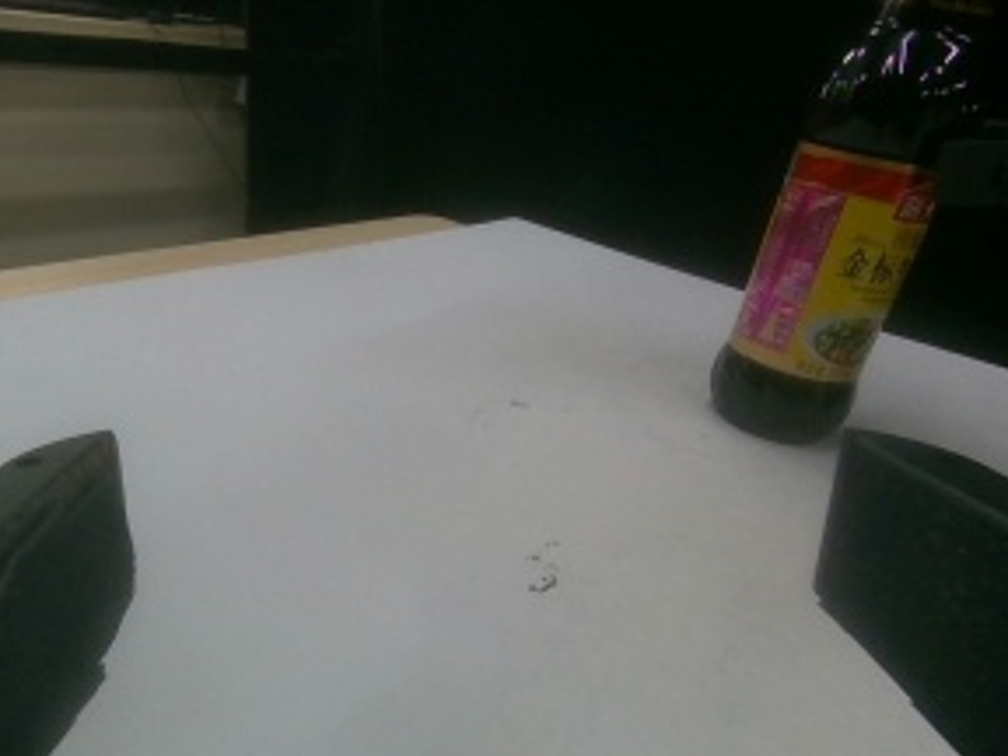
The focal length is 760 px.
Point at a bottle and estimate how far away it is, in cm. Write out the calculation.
Position in the image: (897, 103)
Endpoints: (789, 177), (923, 236)
Size in the image = sqrt((923 - 789)**2 + (236 - 177)**2) = 146 px
True size ~ 5.9 cm
Depth = focal length * true size / size in the image = 760 * 5.9 / 146 = 30.7 cm
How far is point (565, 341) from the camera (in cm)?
44.8
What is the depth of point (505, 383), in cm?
38.4
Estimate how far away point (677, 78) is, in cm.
85.8
